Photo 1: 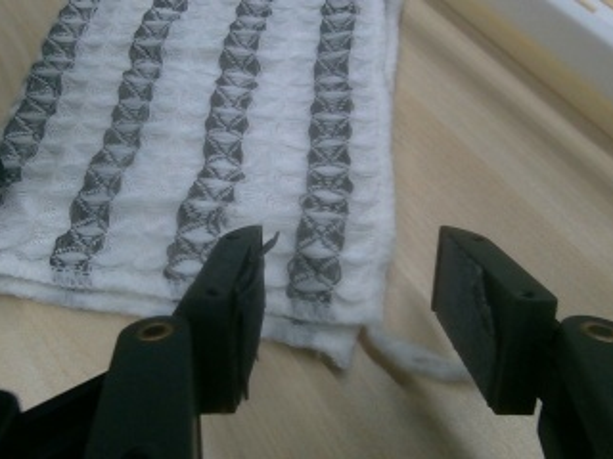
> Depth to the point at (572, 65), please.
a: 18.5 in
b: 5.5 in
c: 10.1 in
b
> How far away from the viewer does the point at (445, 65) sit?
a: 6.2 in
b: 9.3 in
a
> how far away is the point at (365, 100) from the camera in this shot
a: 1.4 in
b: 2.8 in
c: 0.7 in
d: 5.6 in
d
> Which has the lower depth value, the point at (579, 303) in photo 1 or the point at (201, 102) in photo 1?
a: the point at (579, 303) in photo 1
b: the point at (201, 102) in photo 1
a
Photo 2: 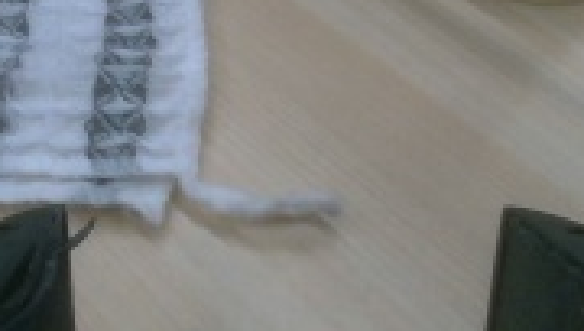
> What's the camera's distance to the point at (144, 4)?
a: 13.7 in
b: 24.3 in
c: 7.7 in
c
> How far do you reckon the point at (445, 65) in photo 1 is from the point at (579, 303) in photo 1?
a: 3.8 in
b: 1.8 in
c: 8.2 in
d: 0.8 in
a
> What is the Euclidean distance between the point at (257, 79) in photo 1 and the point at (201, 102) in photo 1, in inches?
0.8 in
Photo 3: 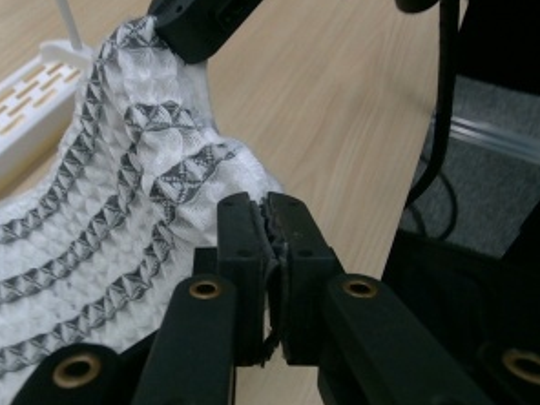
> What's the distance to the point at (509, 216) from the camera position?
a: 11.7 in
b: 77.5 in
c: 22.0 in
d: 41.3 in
d
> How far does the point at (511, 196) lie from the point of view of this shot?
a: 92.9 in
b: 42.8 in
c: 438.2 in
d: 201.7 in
b
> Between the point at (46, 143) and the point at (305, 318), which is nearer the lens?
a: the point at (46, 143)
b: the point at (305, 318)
b
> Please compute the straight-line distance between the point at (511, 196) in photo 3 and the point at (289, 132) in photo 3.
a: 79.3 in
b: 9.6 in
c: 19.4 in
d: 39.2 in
d
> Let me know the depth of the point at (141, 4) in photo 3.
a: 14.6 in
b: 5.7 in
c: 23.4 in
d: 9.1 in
a
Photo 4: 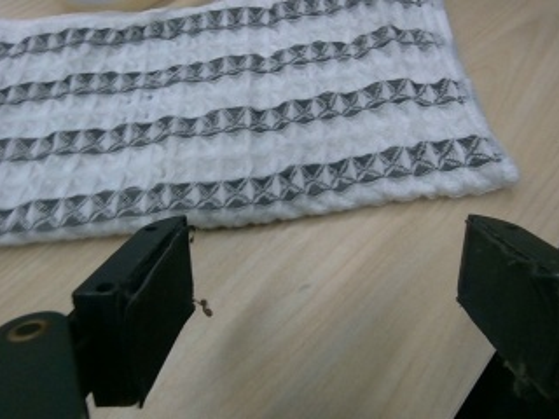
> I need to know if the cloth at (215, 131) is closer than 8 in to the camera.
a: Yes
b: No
a
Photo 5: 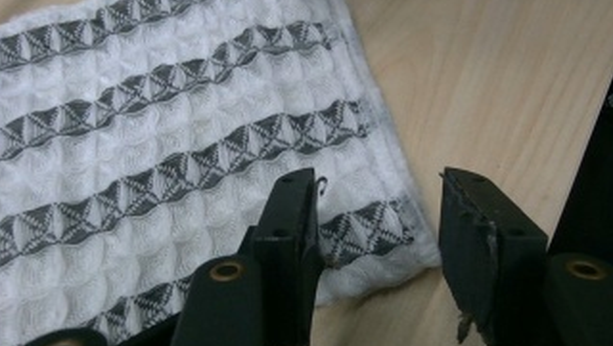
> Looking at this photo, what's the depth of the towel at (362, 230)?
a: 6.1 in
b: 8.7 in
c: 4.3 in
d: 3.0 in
c
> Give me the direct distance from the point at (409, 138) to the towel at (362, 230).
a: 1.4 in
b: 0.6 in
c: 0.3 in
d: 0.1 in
a
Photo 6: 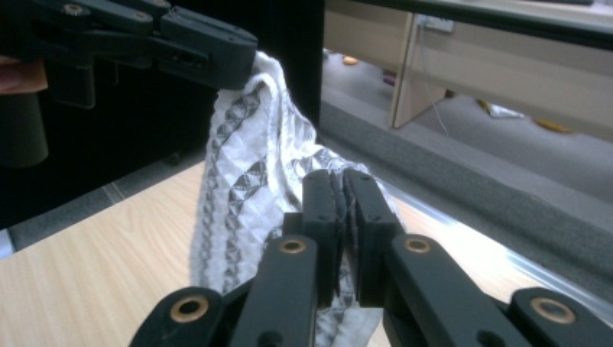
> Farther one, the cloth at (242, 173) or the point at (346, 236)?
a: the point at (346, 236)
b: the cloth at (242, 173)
b
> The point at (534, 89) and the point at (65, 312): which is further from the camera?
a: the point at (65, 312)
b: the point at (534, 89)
b
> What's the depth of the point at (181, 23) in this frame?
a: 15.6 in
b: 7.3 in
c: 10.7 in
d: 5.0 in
d
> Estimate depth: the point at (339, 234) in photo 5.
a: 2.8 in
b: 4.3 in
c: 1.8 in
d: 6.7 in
b
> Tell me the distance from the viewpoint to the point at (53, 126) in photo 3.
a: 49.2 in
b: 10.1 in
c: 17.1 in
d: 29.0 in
b
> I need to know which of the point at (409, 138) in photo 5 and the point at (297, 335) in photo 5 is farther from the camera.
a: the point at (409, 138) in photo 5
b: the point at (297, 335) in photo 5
a
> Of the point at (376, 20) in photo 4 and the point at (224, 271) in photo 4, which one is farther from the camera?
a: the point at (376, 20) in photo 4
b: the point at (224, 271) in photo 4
a
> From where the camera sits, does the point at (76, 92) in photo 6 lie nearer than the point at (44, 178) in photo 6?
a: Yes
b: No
a
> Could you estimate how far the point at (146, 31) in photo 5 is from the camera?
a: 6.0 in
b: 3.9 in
a
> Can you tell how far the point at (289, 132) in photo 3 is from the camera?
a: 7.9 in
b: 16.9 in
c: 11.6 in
c
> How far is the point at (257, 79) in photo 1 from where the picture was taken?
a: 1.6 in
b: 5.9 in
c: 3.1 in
b
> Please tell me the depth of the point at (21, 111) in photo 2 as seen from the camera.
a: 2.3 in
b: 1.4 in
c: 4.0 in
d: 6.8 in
d
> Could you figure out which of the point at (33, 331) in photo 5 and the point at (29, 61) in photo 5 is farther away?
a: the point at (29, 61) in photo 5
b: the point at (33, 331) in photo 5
a
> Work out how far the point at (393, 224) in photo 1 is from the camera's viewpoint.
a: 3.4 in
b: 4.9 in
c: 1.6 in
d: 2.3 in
b
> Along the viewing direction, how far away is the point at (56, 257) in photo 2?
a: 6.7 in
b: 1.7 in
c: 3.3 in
c
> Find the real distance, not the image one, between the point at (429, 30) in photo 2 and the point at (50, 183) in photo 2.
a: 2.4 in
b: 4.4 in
b
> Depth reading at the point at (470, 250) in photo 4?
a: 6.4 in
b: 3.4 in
b
